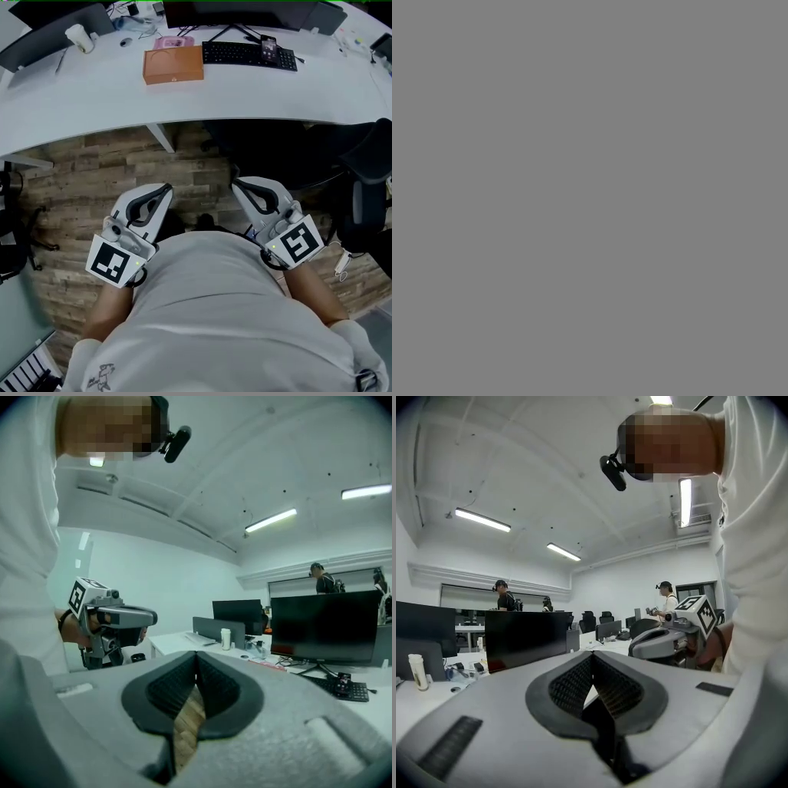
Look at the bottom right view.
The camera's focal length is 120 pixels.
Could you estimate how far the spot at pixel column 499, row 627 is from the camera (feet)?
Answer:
1.8 feet
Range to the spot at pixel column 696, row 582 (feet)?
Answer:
8.3 feet
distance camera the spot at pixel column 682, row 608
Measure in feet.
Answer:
0.7 feet
